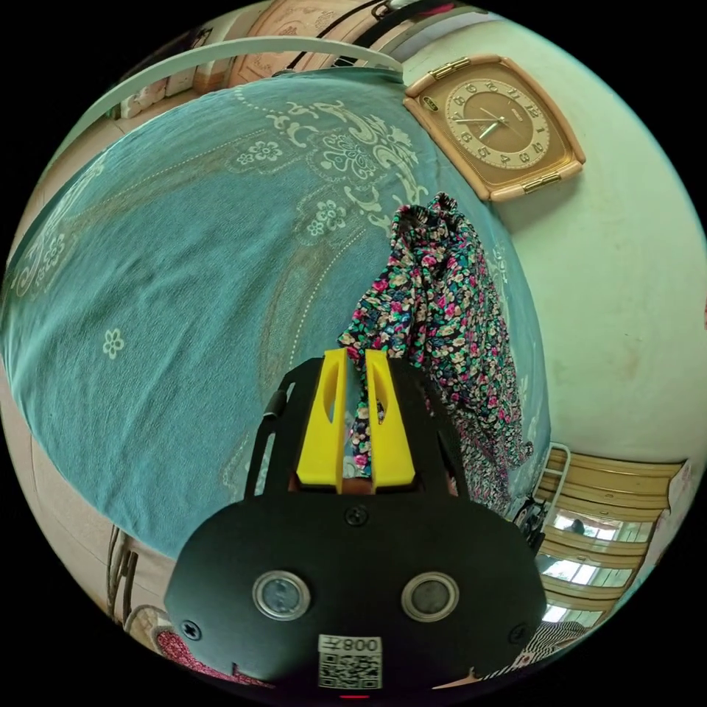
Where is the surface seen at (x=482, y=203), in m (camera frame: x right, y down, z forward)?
(0.366, -0.454, 0.431)

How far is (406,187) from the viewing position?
0.276 meters

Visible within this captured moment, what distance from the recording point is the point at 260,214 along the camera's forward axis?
0.552 ft

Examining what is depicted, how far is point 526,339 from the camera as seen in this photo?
0.607 metres

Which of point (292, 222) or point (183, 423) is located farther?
point (292, 222)

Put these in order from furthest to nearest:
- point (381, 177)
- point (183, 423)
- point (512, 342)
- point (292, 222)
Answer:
point (512, 342) → point (381, 177) → point (292, 222) → point (183, 423)

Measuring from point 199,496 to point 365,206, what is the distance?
39.1cm

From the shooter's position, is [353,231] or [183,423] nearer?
[183,423]

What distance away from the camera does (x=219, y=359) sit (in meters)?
0.159

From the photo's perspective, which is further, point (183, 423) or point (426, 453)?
point (183, 423)

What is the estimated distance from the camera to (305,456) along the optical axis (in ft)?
0.221

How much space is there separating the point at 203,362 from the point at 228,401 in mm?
41

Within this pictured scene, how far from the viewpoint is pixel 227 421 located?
16.3cm

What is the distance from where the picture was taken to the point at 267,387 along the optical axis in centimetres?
18.3

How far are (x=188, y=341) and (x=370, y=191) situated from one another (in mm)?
294

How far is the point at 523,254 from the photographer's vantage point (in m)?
0.571

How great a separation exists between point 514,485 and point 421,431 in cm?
114.8

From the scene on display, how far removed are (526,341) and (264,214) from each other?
83.9 centimetres

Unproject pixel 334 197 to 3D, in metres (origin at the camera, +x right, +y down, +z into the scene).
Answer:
(-0.028, -0.203, 0.211)

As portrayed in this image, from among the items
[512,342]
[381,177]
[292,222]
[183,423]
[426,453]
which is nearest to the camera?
[426,453]

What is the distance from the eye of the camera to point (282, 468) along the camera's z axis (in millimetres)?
63

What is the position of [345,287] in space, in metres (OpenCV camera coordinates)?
(-0.012, -0.082, 0.225)

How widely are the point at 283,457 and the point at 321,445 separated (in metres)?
0.015
